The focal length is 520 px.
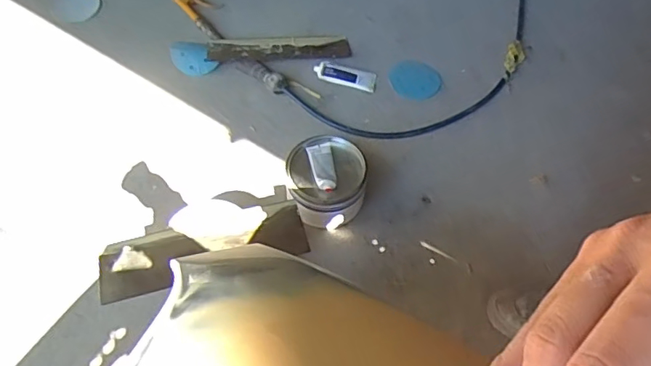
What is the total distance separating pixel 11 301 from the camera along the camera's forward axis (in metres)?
1.089

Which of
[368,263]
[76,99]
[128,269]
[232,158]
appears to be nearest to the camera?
[128,269]

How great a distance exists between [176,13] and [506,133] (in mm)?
764

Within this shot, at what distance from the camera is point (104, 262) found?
780mm

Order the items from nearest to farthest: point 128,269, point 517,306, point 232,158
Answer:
point 128,269 < point 517,306 < point 232,158

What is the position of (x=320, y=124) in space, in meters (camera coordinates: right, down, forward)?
(-0.010, -0.121, 1.082)

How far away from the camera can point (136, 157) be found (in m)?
1.037

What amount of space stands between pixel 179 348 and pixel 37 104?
114.8 centimetres

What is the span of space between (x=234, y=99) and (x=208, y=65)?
9.7 centimetres

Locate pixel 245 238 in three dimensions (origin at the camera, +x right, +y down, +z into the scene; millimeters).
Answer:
(-120, 84, 792)

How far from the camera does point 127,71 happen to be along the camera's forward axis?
3.683 ft

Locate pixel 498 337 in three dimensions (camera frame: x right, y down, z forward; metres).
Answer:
(0.275, 0.246, 0.835)

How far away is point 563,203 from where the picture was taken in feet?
3.319

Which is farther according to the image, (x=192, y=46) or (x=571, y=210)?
(x=192, y=46)

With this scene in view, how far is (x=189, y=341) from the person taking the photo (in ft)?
0.836

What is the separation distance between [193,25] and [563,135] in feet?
2.727

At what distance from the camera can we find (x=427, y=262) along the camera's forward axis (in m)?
0.948

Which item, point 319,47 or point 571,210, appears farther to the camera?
point 319,47

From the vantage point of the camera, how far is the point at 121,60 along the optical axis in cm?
112.5

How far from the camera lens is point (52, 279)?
1.054 metres

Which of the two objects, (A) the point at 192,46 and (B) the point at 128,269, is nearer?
(B) the point at 128,269

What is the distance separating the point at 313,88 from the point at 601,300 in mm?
1007

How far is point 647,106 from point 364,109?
24.73 inches
